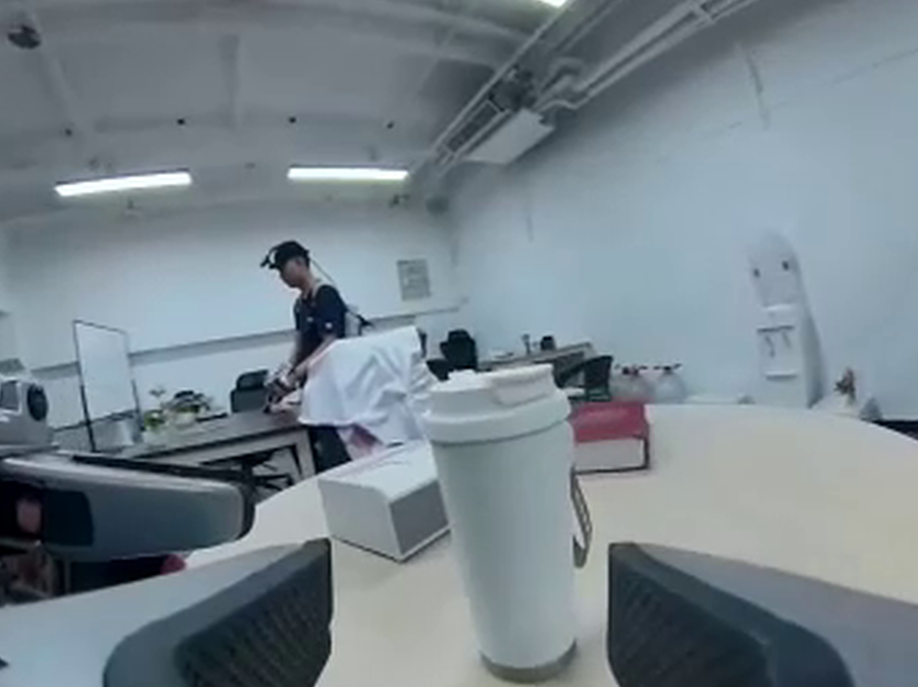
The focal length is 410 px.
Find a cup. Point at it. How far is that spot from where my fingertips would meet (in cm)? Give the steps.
Where the fingertips would meet: pixel (431, 535), depth ≈ 10.7 cm
Cup: pixel (509, 517), depth ≈ 21.4 cm
Forward = object depth − fingertip depth = 21.4 − 10.7 = 10.7 cm
Right of the fingertips ≈ 3.5 cm
Down from the fingertips ≈ 4.3 cm
Total distance = √(forward² + right² + down²) = √(10.7² + 3.5² + 4.3²) = 12.1 cm
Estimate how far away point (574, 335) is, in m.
4.151
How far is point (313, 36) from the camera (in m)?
2.612
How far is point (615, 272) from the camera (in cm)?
359.4
